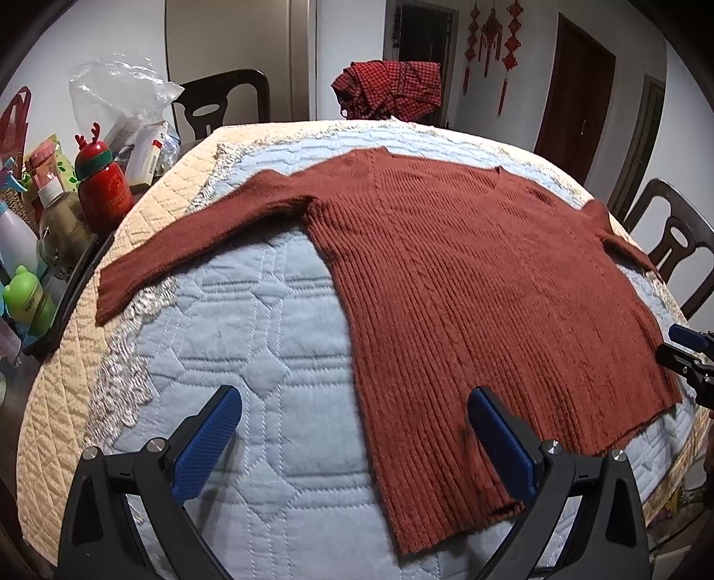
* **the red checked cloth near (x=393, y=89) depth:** 83cm
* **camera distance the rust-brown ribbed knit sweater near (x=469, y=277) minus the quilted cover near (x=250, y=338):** 3cm
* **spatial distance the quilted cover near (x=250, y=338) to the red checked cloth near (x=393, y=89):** 113cm
